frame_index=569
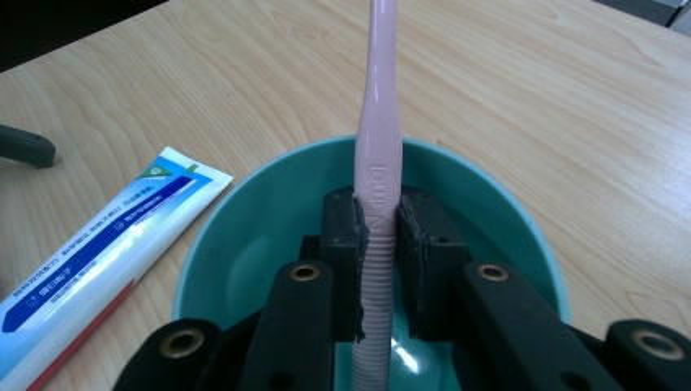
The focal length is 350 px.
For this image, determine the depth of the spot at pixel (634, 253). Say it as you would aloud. one hundred seventy-six millimetres
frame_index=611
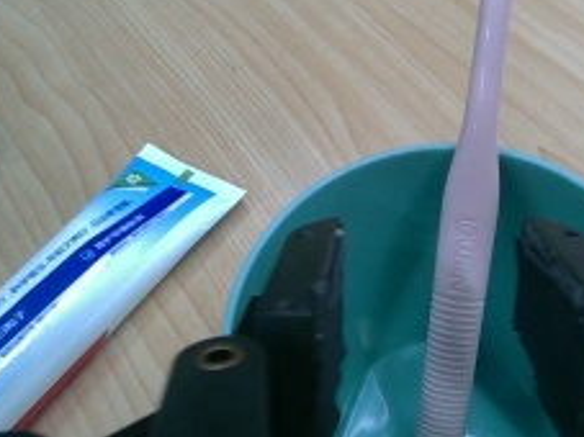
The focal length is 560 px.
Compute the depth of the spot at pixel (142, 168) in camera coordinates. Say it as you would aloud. two hundred sixty-two millimetres
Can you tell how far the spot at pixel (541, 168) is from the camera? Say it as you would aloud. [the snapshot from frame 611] one hundred eleven millimetres
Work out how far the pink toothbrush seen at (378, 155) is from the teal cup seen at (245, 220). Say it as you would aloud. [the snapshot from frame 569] forty-three millimetres
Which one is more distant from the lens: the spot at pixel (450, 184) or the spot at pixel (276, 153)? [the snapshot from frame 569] the spot at pixel (276, 153)
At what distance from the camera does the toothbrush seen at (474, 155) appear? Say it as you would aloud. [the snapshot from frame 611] one hundred eleven millimetres
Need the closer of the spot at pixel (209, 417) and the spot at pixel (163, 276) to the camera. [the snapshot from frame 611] the spot at pixel (209, 417)
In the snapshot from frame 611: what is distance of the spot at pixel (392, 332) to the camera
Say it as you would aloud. one hundred eighty-two millimetres
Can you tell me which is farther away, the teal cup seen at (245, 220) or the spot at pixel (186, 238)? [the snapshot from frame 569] the spot at pixel (186, 238)
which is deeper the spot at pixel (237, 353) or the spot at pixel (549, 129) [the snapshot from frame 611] the spot at pixel (549, 129)
